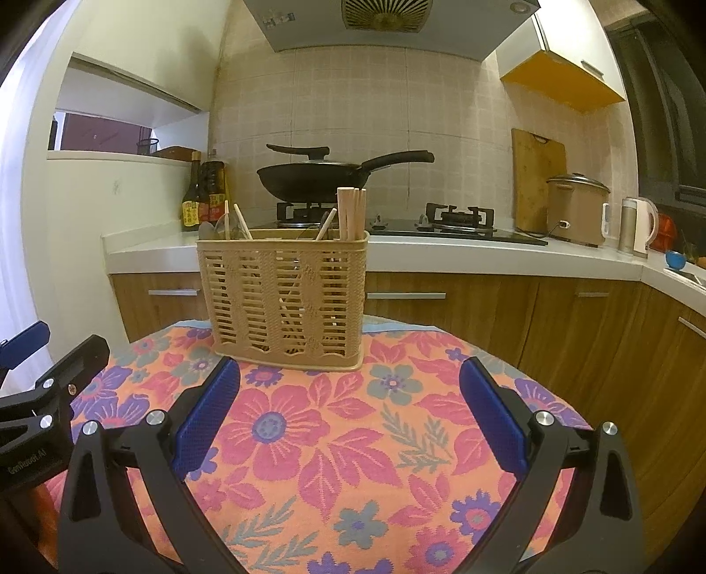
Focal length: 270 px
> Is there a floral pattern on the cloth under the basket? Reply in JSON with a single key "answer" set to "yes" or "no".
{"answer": "yes"}
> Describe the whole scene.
This is a kitchen with wooden cabinets, a pale counter and a tiled wall. A dark pan with a lid sits on the stove beneath a range hood, and a tan plastic basket holding utensils stands in front on a colourful cloth. Two dark gripper jaws with blue pads reach in from the bottom of the view.
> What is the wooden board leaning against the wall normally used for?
It is normally used as a surface for chopping food.
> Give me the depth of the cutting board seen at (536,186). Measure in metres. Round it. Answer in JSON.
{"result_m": 0.91}
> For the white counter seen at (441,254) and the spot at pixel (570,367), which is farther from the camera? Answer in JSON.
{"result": "spot at pixel (570,367)"}
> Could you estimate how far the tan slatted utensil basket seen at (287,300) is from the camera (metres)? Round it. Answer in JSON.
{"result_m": 0.27}
